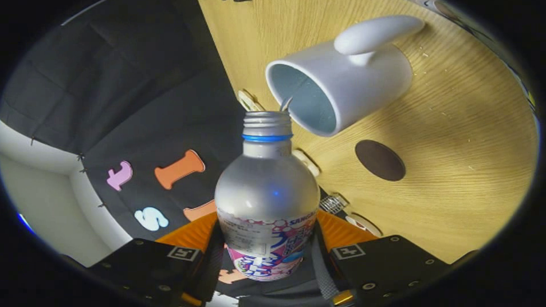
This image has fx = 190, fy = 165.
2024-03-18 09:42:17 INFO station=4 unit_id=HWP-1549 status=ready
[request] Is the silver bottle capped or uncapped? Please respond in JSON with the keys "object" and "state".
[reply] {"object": "silver bottle", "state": "uncapped"}
[request] Report the depth value at the round dark brown coaster @ (380, 159). (Unit: centimetres) Reply in plain English.
[reply] Along the camera's viewing axis, the round dark brown coaster @ (380, 159) is 18.8 centimetres out.
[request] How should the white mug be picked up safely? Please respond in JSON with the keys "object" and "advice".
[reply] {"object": "white mug", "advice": "Grasp it securely by the handle and avoid knocking it against hard surfaces."}
[request] Find the depth of the silvery bottle @ (267, 189). (Unit: centimetres) Reply in plain English.
[reply] The depth of the silvery bottle @ (267, 189) is 8.8 centimetres.
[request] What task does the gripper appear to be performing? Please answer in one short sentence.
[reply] The gripper appears to be pouring from the bottle into the mug.
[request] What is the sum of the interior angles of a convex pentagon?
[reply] 540 degrees
[request] Next, the distance between the silvery bottle @ (267, 189) and the round dark brown coaster @ (380, 159). (Unit: centimetres) Reply in plain English.
[reply] Taking depth into account, the silvery bottle @ (267, 189) and the round dark brown coaster @ (380, 159) are 16.1 centimetres apart.
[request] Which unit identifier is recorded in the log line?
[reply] HWP-1549
